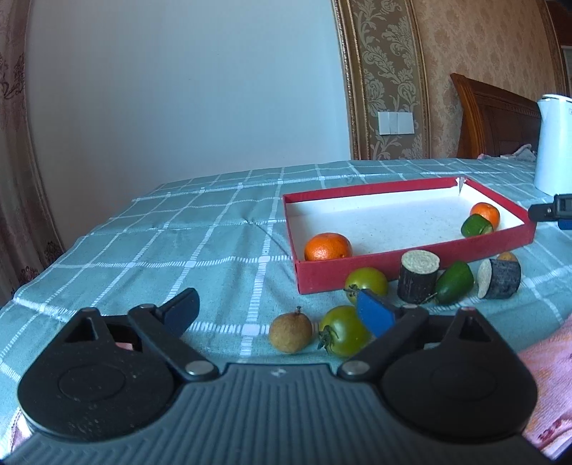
How much is the width of the brown fruit at pixel 290,333? Measure in centimetres. No need to be exact.
Somewhere near 3 cm.
Compute the depth of the red box at pixel 374,261 in camera coordinates. Measure in centimetres. No need to be exact.
Close to 21 cm.
What distance separates the teal checked tablecloth at pixel 178,250 from the camera? Measure in centimetres. No need to be exact.
The teal checked tablecloth at pixel 178,250 sits about 34 cm away.
